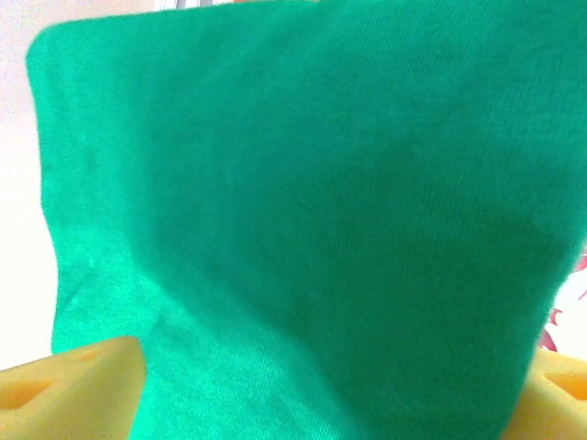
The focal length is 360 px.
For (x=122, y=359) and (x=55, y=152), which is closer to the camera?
(x=122, y=359)

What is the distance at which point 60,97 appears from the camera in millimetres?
130

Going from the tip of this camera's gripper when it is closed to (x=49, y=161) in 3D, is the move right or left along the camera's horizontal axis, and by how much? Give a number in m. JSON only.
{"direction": "left", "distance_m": 0.097}

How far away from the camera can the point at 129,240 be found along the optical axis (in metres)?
0.132

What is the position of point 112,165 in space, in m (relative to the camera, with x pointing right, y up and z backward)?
(-0.064, 0.019, -0.127)

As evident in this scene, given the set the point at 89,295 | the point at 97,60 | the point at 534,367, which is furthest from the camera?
the point at 89,295

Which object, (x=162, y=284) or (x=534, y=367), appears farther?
(x=162, y=284)

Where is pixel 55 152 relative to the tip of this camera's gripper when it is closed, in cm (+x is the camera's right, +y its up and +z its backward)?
(-9.3, 6.1, -4.3)

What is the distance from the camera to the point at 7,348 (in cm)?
21.3

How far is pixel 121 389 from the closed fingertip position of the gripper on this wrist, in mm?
43

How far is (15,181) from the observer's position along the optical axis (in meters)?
0.185

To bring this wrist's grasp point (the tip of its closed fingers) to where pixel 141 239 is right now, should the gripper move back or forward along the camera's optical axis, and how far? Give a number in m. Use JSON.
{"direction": "forward", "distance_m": 0.035}

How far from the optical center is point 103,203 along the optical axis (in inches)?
5.26

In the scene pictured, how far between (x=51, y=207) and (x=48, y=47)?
0.195ft

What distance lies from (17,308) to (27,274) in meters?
0.022

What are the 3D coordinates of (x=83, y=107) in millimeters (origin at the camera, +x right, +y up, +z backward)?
(-75, 40, -127)

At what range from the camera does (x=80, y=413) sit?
2.71 inches

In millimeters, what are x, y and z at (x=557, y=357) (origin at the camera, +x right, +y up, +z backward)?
(56, -29, -76)

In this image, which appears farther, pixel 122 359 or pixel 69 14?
pixel 69 14

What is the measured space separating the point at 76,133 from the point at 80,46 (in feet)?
0.098

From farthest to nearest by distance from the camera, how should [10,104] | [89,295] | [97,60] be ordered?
1. [10,104]
2. [89,295]
3. [97,60]

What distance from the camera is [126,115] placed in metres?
0.119

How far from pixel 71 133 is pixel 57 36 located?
3.3cm

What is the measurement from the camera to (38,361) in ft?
0.253

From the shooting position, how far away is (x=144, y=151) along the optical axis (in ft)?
0.389

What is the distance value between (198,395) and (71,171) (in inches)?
3.78
